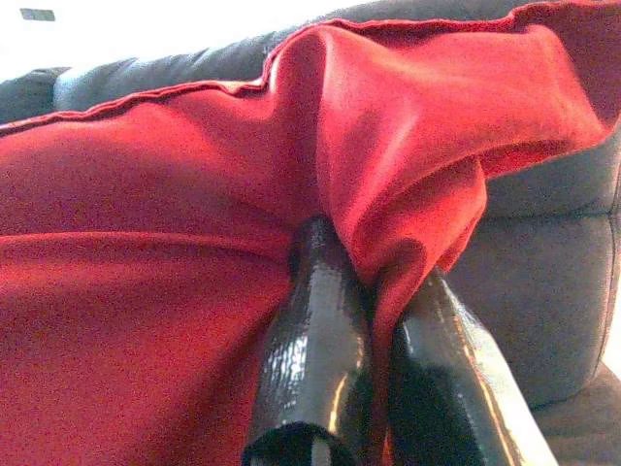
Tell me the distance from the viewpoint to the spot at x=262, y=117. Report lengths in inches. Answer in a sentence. The distance from the camera to the spot at x=262, y=117 is 3.7 inches.
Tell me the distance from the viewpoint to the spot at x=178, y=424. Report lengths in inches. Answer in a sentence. The distance from the camera to the spot at x=178, y=424 is 3.0 inches.
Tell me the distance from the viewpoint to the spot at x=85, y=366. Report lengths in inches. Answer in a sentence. The distance from the camera to the spot at x=85, y=366 is 3.2 inches.
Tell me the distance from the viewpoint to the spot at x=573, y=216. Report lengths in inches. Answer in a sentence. The distance from the camera to the spot at x=573, y=216 is 15.1 inches.
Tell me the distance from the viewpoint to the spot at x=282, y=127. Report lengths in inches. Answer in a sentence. The distance from the camera to the spot at x=282, y=127 is 3.7 inches.
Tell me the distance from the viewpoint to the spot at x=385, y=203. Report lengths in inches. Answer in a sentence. The distance from the camera to the spot at x=385, y=203 is 2.5 inches.
